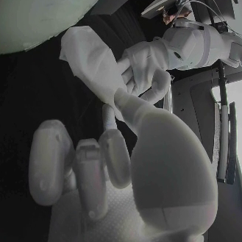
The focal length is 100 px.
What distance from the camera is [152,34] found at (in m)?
2.266

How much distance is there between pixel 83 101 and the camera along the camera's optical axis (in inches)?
25.55

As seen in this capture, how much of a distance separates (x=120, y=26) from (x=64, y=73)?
1269 millimetres

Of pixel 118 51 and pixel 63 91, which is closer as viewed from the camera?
pixel 63 91

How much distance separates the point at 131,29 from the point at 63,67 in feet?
5.573

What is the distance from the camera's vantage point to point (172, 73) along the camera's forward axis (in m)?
2.687

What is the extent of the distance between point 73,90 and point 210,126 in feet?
6.765

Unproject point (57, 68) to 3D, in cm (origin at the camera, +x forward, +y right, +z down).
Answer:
(51.2, -38.8, -25.9)

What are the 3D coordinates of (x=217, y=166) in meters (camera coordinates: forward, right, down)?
(0.333, 0.499, 0.185)

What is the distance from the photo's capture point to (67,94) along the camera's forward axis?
558 millimetres

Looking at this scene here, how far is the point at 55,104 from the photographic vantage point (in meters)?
0.492

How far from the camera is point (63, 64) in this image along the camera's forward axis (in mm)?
546

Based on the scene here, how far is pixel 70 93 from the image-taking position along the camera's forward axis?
1.885 feet

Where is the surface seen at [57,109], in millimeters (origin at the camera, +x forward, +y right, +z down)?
(501, -357, -54)

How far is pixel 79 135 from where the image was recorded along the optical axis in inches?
23.43

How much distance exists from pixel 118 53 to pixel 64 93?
32.54 inches

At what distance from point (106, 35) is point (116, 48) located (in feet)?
0.597

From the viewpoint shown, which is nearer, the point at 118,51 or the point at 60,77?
the point at 60,77

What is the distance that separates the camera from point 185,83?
94.39 inches

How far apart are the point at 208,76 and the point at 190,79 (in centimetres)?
56.2
